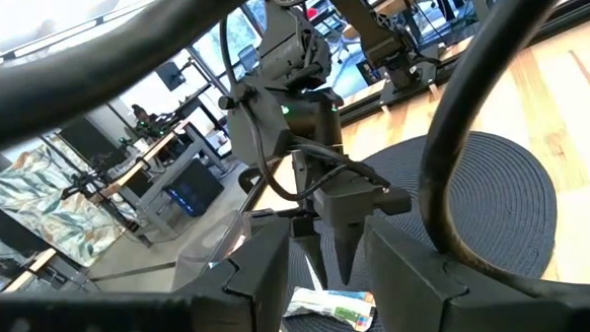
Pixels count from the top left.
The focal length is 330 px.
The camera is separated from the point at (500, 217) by 0.34 meters.
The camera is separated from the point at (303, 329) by 0.38 meters.
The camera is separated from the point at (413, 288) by 0.07 meters.
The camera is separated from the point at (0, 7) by 3.63 meters.
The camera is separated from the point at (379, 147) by 0.62 meters.
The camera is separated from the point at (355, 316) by 0.34 meters.
